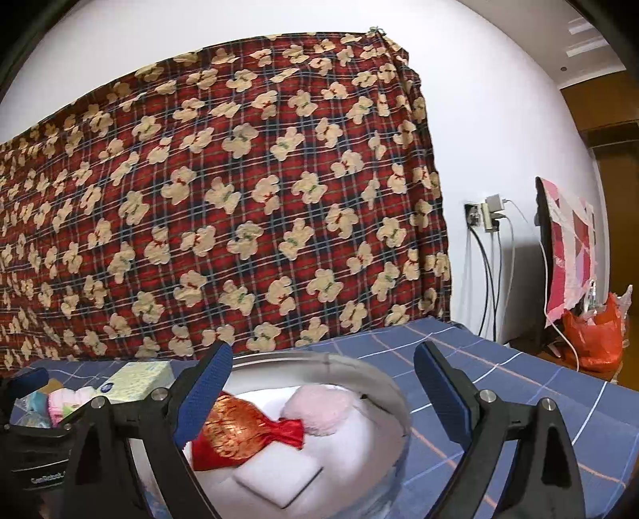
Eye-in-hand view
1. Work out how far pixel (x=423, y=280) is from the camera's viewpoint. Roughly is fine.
588 mm
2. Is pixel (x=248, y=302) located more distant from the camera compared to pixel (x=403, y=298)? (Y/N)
N
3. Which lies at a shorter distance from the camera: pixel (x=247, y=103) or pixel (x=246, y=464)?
pixel (x=246, y=464)
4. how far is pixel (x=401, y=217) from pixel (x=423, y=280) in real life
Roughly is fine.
168 mm
